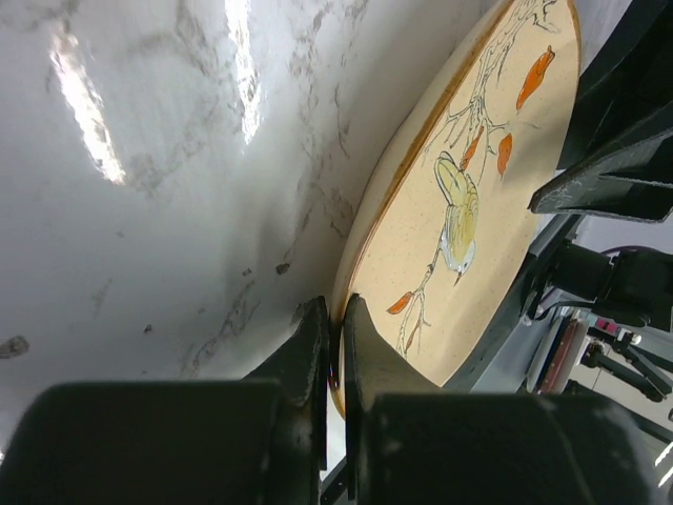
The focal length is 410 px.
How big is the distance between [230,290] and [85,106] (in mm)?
60

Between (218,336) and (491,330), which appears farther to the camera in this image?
(491,330)

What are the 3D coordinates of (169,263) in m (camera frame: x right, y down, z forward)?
(-0.041, 0.002, 0.098)

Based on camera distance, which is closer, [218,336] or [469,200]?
[218,336]

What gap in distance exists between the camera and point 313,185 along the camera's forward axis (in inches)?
5.02

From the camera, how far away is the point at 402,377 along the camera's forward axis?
0.262 ft

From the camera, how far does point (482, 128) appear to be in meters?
0.19

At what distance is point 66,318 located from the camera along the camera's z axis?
84 mm

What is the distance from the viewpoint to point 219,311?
11.7cm

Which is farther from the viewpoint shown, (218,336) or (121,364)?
(218,336)

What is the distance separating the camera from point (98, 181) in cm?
7.8

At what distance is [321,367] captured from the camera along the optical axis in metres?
0.09

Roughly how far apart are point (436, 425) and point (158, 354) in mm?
93

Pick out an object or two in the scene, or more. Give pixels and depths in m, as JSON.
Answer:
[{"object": "marble table", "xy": [158, 264], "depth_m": 0.096}]

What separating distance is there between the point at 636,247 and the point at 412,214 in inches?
20.10

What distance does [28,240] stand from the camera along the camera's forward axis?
0.07 m

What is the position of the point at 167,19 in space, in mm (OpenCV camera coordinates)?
(-33, -44, 76)

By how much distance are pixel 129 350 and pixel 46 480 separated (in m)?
0.07
